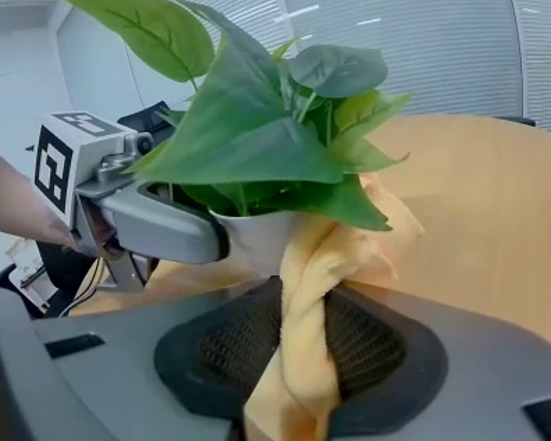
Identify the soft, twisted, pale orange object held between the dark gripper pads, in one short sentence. It is a cloth.
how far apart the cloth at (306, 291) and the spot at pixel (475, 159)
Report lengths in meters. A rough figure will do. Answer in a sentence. The vector from the cloth at (306, 291) to the spot at pixel (475, 159) has a length of 0.37 meters.
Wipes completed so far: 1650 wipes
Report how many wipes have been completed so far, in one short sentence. So far, 1650 wipes have been completed.
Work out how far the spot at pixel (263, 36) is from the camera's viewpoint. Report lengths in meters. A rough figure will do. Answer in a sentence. The spot at pixel (263, 36) has a depth from the camera of 0.76 meters.
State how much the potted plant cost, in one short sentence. The photo doesn't show what the plant cost, so I can't tell.
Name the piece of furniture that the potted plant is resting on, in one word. Table
